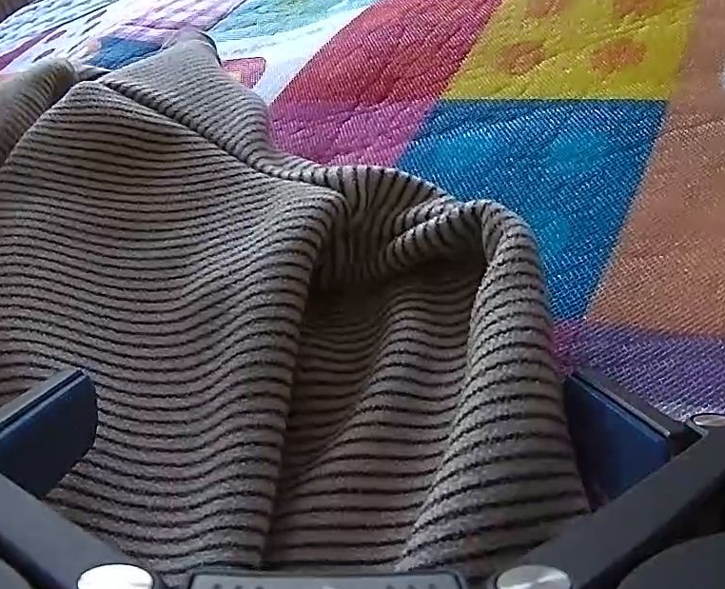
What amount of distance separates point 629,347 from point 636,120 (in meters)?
0.101

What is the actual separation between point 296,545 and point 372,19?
11.93 inches

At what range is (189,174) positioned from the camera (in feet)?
0.638

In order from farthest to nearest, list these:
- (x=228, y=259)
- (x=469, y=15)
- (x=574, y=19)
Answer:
(x=469, y=15) > (x=574, y=19) > (x=228, y=259)

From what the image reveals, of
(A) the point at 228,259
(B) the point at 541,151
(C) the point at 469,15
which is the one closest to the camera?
(A) the point at 228,259

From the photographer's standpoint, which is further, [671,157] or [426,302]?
[671,157]

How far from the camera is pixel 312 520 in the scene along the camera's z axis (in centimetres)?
12.7

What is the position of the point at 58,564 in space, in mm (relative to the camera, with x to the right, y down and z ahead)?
(-28, 26, 60)

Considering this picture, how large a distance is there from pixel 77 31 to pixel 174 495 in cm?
74.4

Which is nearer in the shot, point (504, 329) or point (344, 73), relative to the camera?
point (504, 329)

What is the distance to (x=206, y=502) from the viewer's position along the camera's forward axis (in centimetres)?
12.8

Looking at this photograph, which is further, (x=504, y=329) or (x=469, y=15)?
(x=469, y=15)

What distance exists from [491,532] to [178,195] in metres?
0.131

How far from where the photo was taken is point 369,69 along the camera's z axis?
31.6cm

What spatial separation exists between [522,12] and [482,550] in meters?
0.262

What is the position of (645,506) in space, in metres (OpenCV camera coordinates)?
(0.031, 0.024, 0.072)

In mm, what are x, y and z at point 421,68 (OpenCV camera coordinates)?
(26, -98, 298)

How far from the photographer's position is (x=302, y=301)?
153mm

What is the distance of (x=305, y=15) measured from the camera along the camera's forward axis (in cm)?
43.3

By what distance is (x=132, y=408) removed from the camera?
145 millimetres

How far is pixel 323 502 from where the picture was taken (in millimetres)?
129

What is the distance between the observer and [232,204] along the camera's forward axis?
7.30 inches

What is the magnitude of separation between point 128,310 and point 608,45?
202mm
